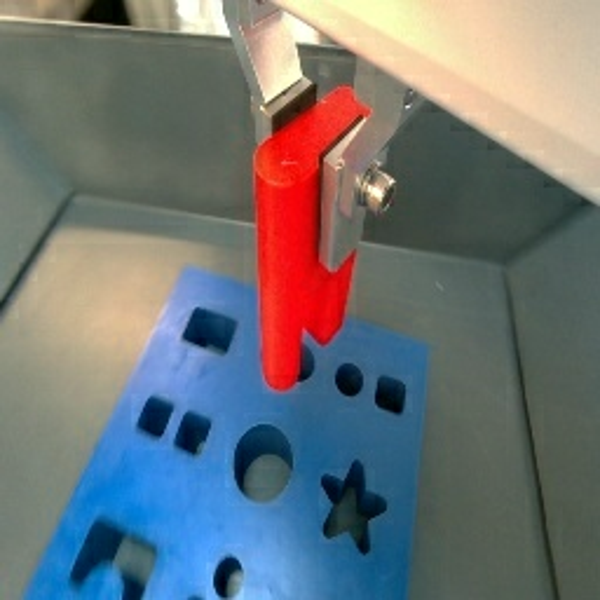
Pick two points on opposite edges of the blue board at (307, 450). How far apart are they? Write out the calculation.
Real size ≈ 23.4 cm
Opposite edges: (104, 432), (419, 460)
Size in pixels = sqrt((419 - 104)^2 + (460 - 432)^2) = 316 px
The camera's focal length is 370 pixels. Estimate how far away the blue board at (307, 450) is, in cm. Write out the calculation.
Depth = focal length * real size / size in pixels = 370 * 23.4 / 316 = 27.4 cm
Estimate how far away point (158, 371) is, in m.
0.30
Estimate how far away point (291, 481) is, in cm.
25.6
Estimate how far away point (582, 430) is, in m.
0.28
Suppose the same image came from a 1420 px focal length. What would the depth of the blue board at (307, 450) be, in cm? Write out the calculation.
Depth = focal length * real size / size in pixels = 1420 * 23.4 / 316 = 105.2 cm
